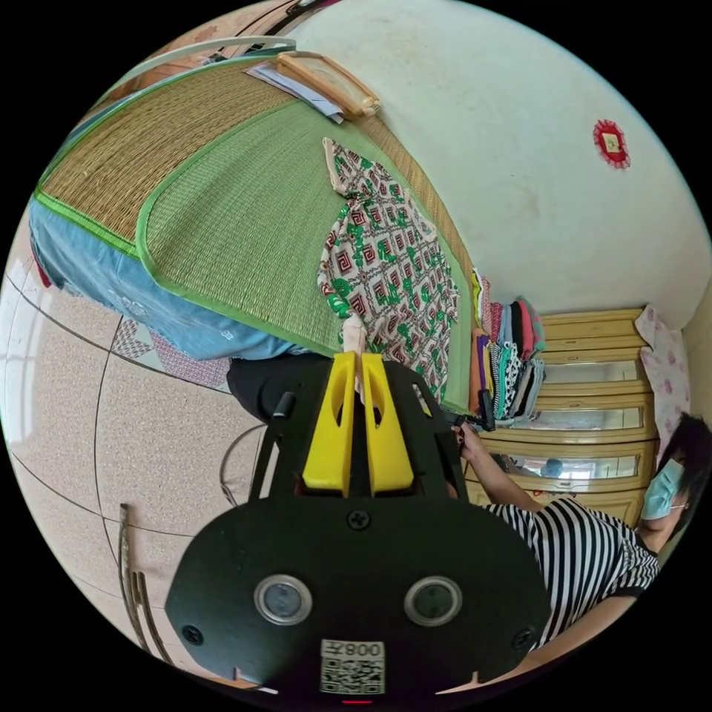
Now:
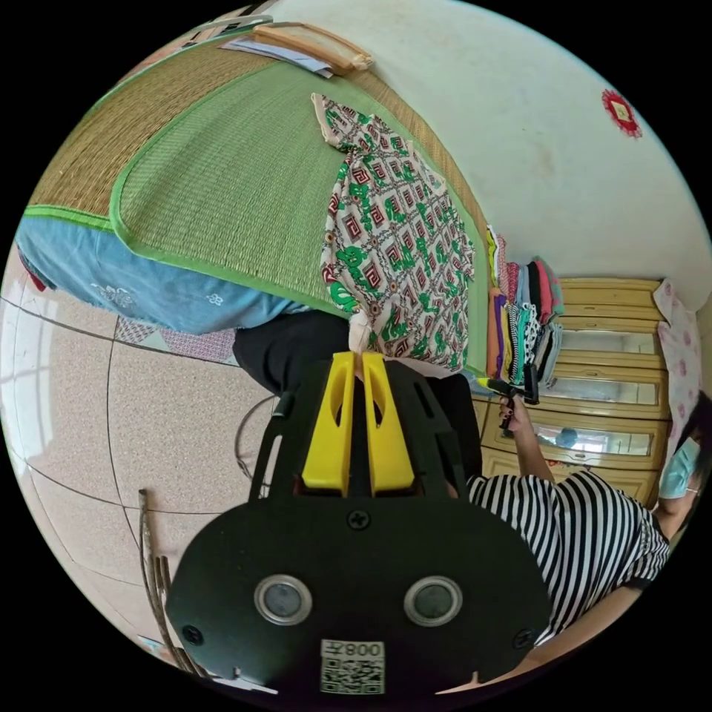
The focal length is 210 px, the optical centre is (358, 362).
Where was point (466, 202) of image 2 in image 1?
[454, 248]
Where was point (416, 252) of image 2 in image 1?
[402, 290]
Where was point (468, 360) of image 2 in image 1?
[447, 395]
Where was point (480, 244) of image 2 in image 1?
[465, 287]
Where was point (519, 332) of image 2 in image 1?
[500, 370]
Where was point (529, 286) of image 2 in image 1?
[511, 325]
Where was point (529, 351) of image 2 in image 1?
[511, 388]
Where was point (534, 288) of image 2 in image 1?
[516, 327]
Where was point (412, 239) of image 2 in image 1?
[399, 278]
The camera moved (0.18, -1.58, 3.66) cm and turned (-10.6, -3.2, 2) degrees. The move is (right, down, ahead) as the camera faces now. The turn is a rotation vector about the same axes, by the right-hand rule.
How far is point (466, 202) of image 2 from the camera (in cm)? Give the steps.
Same point in image 1: (454, 248)
Lens distortion: too large to triangulate
Depth by eye ~ 72.5 cm
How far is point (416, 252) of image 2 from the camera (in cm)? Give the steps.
Same point in image 1: (402, 290)
Lens distortion: too large to triangulate
Depth by eye ~ 42.5 cm
